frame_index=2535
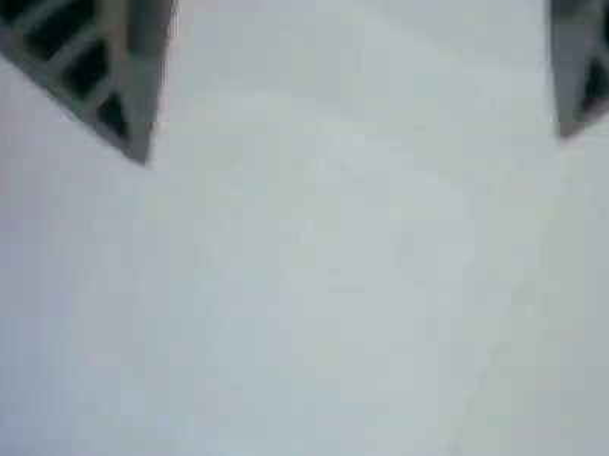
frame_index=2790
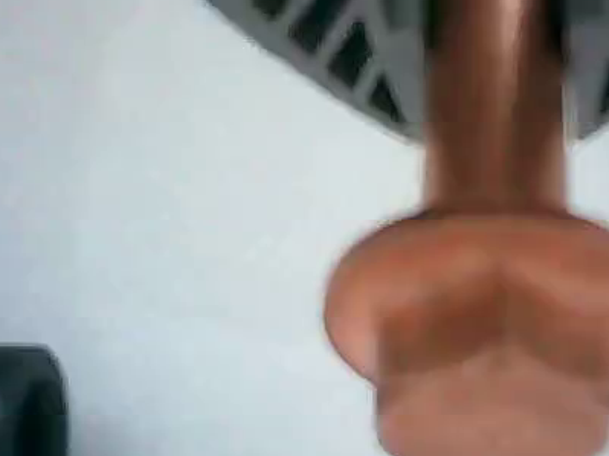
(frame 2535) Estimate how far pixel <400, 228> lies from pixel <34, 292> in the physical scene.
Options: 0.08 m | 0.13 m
0.13 m
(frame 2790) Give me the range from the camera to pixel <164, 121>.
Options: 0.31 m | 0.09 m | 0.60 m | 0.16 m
0.16 m
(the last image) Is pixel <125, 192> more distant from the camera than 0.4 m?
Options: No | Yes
No
